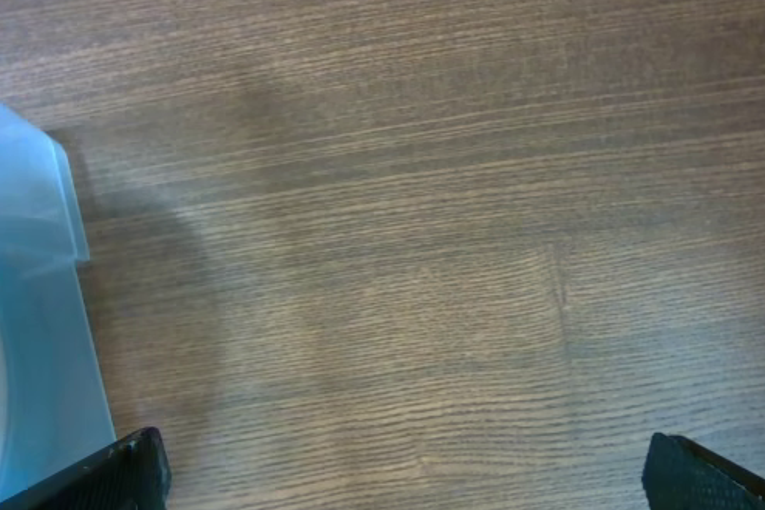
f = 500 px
Can you tell me the distance from the gripper's fingers to the container near (22, 258), in meters? Format: JSON
=> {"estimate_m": 0.199}
